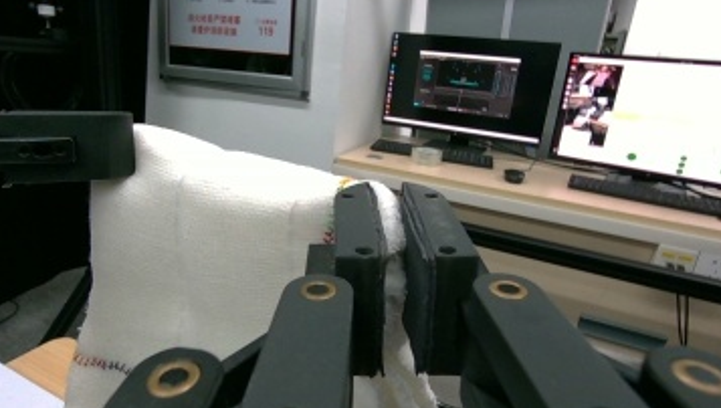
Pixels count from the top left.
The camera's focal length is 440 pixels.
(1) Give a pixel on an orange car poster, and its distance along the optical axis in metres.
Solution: I can't see the orange car poster here.
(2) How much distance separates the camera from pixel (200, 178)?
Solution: I'd estimate 0.16 m.
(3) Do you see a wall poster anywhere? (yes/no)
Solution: Yes.
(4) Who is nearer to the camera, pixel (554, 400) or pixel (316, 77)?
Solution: It looks like pixel (554, 400) is nearer.
